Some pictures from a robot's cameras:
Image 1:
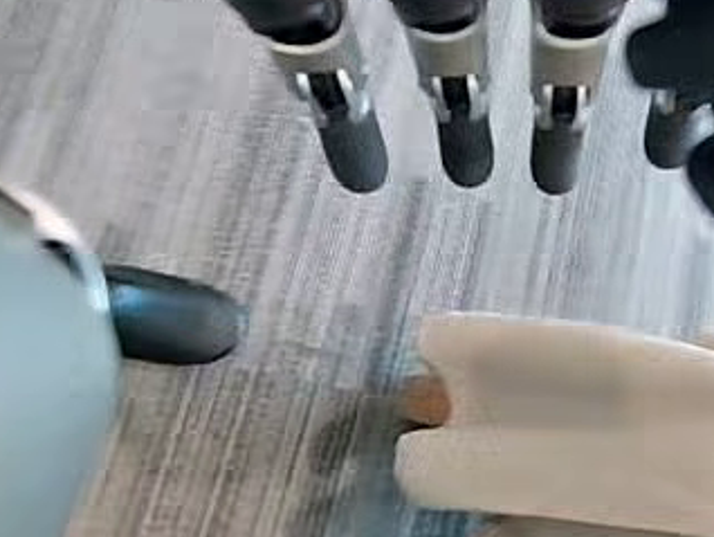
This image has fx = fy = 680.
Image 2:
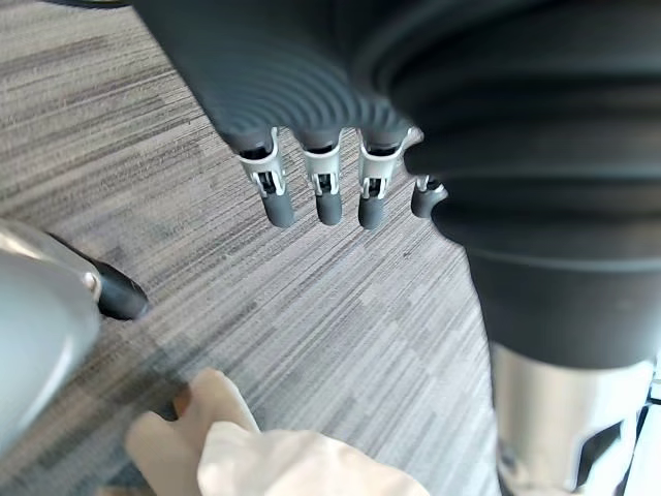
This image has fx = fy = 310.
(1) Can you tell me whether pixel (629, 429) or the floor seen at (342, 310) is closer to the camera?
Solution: Pixel (629, 429) is in front.
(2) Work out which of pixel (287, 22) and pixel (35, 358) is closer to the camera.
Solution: Pixel (287, 22).
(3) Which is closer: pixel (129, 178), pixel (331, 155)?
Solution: Pixel (331, 155) is closer.
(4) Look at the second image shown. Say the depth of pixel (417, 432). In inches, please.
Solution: That's 31 inches.
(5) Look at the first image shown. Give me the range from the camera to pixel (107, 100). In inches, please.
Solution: Its depth is about 22 inches.
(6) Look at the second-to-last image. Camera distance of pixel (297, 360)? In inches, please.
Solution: It's 23 inches away.
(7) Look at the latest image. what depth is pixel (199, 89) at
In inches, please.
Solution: The camera is 3 inches from pixel (199, 89).
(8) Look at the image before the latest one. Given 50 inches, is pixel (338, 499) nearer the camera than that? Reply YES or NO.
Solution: YES
